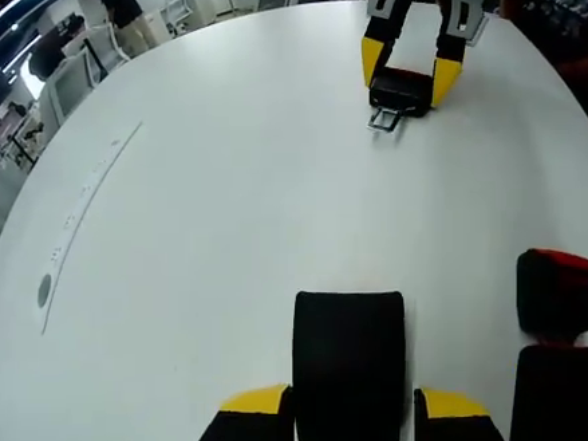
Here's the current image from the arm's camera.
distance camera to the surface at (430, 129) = 210 millimetres.
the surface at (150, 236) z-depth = 221 millimetres.
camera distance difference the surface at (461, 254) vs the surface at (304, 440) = 54 millimetres.
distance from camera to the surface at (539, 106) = 205 millimetres.
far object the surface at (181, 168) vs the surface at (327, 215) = The surface at (181, 168).
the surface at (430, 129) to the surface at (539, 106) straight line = 153 millimetres.
